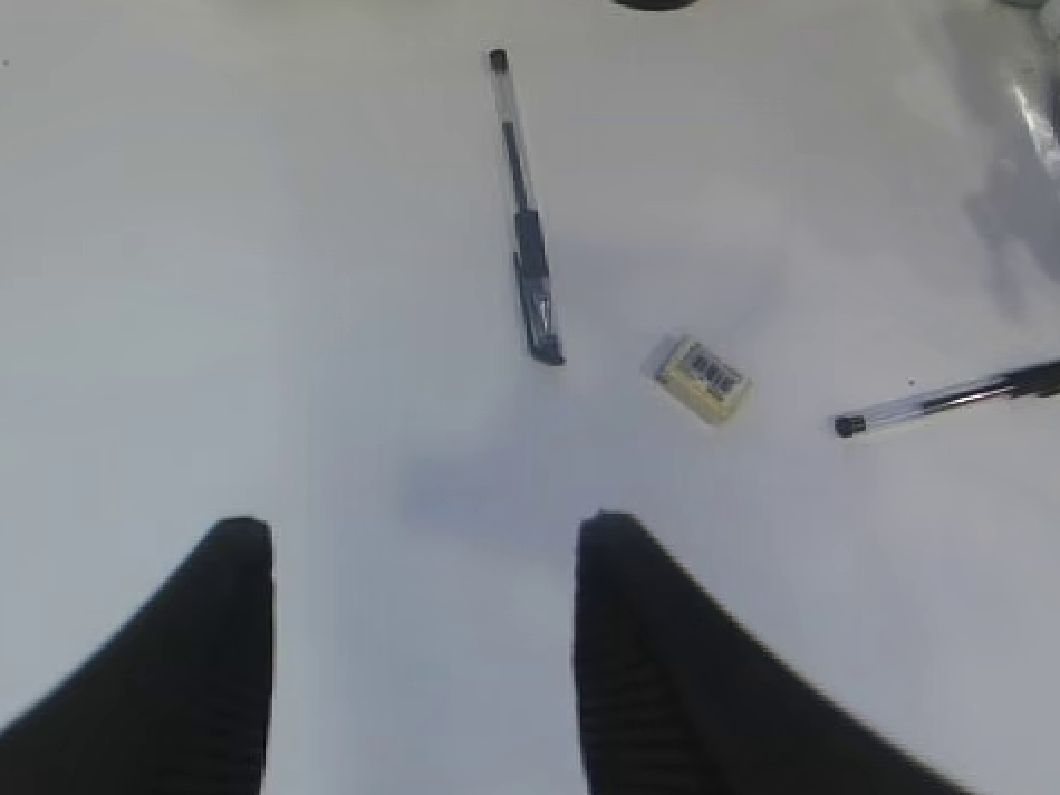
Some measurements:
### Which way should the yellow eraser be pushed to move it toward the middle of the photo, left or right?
left

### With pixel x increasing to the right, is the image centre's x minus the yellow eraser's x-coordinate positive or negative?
negative

